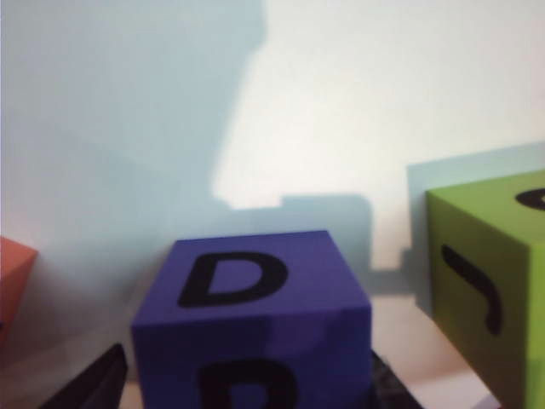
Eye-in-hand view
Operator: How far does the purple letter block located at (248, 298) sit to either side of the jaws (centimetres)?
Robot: right by 0.2 centimetres
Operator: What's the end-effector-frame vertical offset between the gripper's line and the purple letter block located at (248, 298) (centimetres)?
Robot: up by 1.9 centimetres
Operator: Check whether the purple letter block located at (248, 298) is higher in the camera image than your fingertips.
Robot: yes
